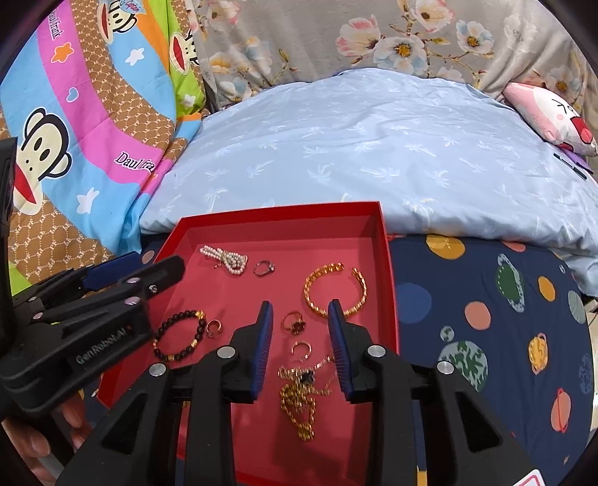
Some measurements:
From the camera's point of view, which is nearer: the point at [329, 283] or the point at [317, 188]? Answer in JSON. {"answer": "point at [329, 283]"}
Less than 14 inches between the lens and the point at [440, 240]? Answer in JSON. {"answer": true}
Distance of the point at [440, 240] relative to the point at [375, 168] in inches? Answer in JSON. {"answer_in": 5.0}
